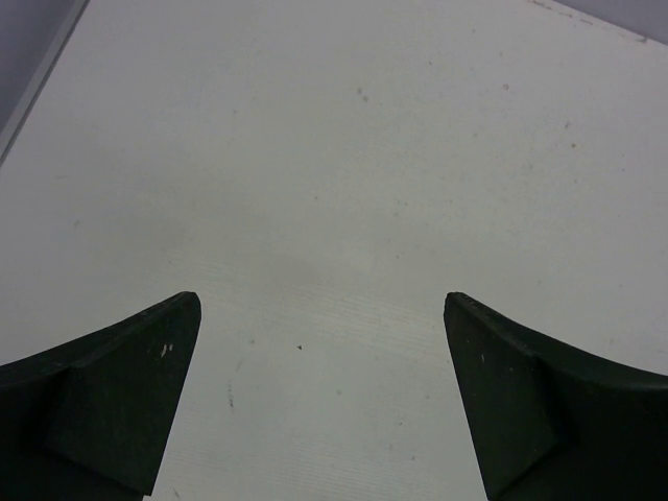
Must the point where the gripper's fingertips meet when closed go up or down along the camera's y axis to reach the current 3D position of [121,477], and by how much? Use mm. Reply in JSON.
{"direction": "down", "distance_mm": 37}

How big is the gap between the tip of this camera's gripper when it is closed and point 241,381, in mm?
239

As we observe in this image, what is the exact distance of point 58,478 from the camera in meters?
0.077

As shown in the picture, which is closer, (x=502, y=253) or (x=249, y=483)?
(x=249, y=483)

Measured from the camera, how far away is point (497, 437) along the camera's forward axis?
0.102m

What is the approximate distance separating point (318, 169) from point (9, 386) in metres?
0.369

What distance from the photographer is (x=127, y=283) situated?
357mm

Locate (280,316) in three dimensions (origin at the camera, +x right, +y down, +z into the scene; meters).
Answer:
(-0.052, 0.056, 0.374)

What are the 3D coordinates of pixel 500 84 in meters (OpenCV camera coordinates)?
(0.197, -0.207, 0.486)

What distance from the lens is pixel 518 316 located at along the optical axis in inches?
16.43

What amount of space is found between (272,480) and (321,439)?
5.2cm

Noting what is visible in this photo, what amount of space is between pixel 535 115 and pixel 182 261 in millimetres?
433

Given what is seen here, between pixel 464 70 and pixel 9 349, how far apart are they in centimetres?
53.6

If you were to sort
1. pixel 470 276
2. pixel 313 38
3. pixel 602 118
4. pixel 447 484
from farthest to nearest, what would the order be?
pixel 602 118 > pixel 313 38 > pixel 470 276 > pixel 447 484

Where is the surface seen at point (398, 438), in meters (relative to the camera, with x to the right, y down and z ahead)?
(0.056, 0.165, 0.367)

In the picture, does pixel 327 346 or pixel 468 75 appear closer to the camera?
pixel 327 346

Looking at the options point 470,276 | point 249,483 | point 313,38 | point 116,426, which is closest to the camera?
point 116,426

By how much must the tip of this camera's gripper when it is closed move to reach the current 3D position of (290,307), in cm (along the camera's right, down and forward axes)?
(-3.7, 3.1, 22.8)

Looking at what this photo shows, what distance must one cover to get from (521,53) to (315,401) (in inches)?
18.79

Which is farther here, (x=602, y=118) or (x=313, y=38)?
(x=602, y=118)

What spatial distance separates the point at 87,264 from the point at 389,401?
0.297 m

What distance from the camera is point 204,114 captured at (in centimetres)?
40.8

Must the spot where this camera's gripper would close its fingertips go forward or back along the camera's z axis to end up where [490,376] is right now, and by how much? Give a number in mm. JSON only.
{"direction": "back", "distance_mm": 43}

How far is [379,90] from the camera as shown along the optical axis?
1.484 ft

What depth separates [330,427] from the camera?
1.179 feet

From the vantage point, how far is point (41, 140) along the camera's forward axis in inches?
14.68

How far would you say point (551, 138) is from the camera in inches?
18.92
